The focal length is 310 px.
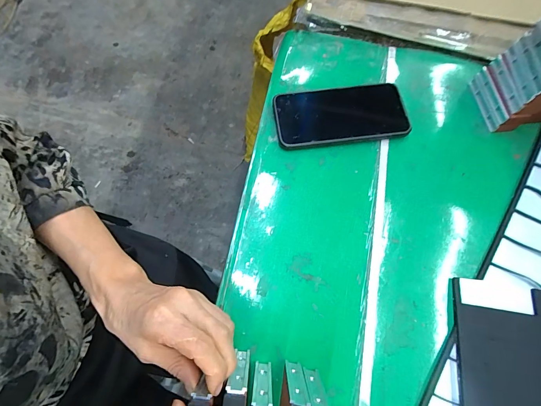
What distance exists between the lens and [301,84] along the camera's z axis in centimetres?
40.9

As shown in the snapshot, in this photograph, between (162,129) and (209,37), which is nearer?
(162,129)

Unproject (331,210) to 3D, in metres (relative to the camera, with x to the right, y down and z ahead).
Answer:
(0.069, 0.008, 0.356)

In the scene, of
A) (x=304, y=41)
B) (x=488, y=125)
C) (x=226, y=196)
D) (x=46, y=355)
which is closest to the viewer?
(x=46, y=355)

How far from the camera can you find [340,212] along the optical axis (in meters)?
0.36

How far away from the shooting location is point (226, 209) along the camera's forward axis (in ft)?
3.48

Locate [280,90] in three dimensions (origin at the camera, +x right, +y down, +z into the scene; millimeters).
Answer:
(13, -146, 406)

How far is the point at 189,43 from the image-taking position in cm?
130.4

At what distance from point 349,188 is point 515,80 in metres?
0.24

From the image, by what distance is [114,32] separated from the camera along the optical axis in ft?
4.28

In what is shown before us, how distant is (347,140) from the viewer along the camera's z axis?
37.7 cm

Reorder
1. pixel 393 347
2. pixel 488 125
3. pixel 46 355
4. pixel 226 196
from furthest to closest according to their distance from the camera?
pixel 226 196
pixel 488 125
pixel 393 347
pixel 46 355

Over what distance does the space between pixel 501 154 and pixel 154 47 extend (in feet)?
4.41

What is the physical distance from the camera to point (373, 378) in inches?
11.72

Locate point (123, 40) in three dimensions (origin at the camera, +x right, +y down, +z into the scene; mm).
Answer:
(-615, -679, 1305)

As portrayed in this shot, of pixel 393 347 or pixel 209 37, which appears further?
pixel 209 37

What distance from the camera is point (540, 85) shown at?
346 millimetres

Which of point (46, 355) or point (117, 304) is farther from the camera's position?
point (117, 304)

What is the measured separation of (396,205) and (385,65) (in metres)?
0.21

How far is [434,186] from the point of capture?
1.222 ft

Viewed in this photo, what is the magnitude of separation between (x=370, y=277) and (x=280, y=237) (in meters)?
0.10

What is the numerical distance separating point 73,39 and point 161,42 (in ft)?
1.19

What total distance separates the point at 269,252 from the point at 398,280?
13.9cm
